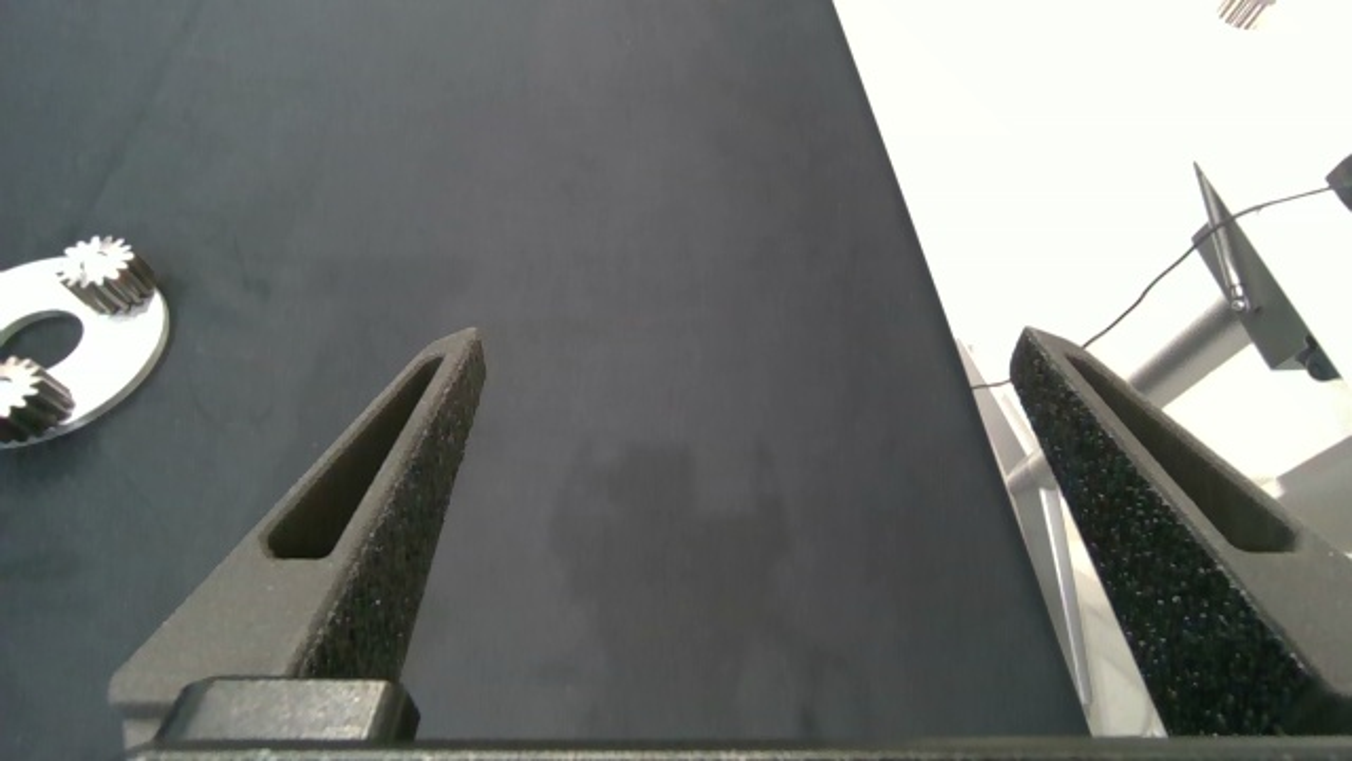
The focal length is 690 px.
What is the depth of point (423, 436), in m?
0.097
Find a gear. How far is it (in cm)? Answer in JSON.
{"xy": [34, 398], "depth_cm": 37.2}
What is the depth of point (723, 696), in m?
0.351
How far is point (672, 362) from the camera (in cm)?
45.4
